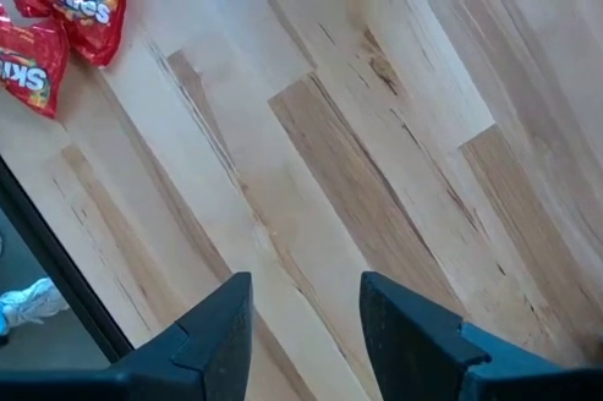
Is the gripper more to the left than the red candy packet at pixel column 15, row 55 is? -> no
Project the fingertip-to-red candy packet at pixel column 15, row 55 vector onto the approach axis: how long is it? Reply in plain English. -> The approach-axis offset between the TCP and the red candy packet at pixel column 15, row 55 is 18.1 cm.
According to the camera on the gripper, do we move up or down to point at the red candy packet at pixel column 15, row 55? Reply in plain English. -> From the wrist cam's viewpoint, getting the tool on the red candy packet at pixel column 15, row 55 means going up.
